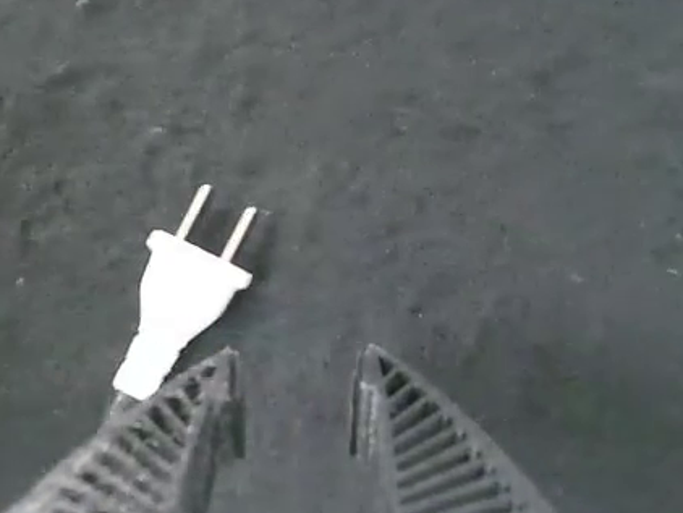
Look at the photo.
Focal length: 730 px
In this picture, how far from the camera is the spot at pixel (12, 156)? 19.5 centimetres.
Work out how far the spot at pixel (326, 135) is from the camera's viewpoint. 19.0 centimetres.
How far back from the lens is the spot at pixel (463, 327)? 17.3 centimetres.
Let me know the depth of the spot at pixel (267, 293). 18.0 centimetres.
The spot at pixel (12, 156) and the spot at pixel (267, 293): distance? 8.1 centimetres.
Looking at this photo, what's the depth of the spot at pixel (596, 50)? 19.2 centimetres.
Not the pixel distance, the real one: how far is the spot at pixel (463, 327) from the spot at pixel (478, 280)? 1.2 centimetres.
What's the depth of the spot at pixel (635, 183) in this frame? 18.1 centimetres.
